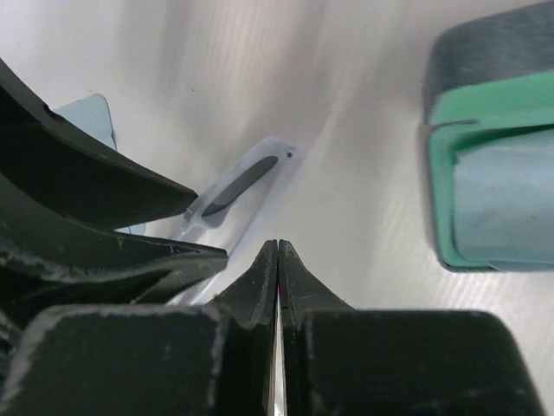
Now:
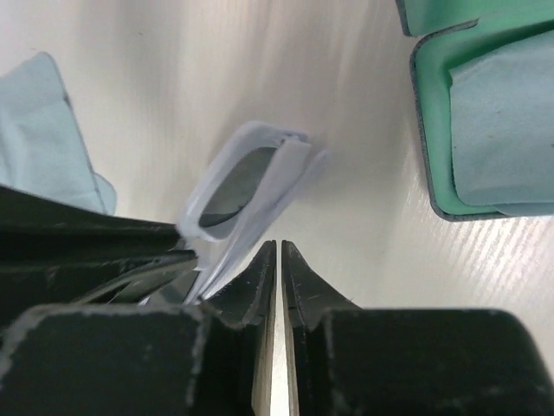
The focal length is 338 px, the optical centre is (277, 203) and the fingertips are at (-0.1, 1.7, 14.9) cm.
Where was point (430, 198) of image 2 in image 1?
[436, 250]
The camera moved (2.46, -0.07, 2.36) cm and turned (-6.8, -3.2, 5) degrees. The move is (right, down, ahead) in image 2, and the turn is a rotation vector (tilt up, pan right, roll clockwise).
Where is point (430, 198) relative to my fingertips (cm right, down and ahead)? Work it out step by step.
In image 1: (436, 250)
Lens distortion: small
With the camera's turn undone = (436, 250) rotated by (6.8, 3.2, -5) degrees = (460, 195)
Shift in x = 460 − 430 = 30 px
Pixels from centre = 460 − 277 = 183 px
Depth = (focal length × move right − pixels from centre × move ahead) / shift = (338 × 2.46 − 183 × 2.36) / 30 = (831.48 − 431.88) / 30 = 399.6 / 30 = 13.3 cm
Right of the camera = (x − centre x) × depth / focal length = (430 − 277) × 13.3 / 338 = 6.0 cm
Down from the camera = (y − centre y) × depth / focal length = (198 − 203) × 13.3 / 338 = -0.2 cm
From the fingertips = (right, down, depth) − fingertips = (6.0, -0.2, 13.3) − (-0.1, 1.7, 14.9) = (6.1, -1.9, -1.6) cm
Would closing now pinch that exact spot? no
